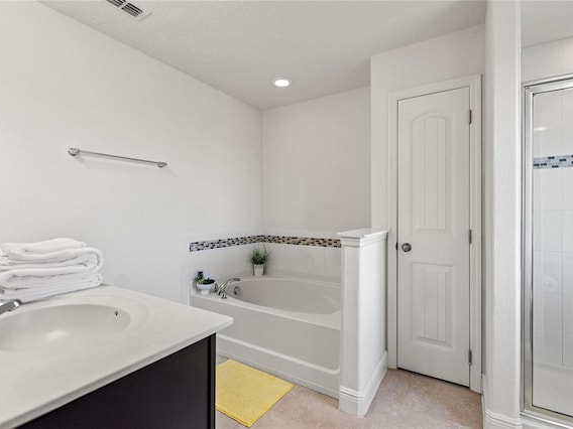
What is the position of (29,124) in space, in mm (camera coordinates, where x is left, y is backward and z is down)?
(1433, -1673, -505)

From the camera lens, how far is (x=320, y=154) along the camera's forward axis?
3.05 m

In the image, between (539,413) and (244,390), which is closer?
(539,413)

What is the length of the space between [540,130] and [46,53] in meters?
2.77

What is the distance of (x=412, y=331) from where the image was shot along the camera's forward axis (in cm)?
208

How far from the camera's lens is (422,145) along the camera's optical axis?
2.06 m

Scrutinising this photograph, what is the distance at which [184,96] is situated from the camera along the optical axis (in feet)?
8.37

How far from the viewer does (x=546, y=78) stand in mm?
1478

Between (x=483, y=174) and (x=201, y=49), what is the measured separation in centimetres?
214

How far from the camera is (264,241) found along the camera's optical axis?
3.41 m

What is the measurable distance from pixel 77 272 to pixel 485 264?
2.27 meters

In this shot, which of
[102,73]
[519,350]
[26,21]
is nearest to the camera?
[519,350]

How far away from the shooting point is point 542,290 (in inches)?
61.0

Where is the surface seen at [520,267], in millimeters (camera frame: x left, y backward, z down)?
(-1144, -1423, 259)

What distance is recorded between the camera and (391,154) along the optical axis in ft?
7.09

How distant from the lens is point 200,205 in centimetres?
272

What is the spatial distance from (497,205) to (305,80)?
6.23 ft

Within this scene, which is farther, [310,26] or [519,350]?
[310,26]

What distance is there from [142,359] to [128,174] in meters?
1.71

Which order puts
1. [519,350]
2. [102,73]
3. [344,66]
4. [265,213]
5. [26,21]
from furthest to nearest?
[265,213] → [344,66] → [102,73] → [26,21] → [519,350]

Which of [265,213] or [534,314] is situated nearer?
[534,314]

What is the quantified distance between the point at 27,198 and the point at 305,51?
201 cm

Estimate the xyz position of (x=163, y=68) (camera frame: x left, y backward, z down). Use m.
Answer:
(0.98, -2.38, -1.17)
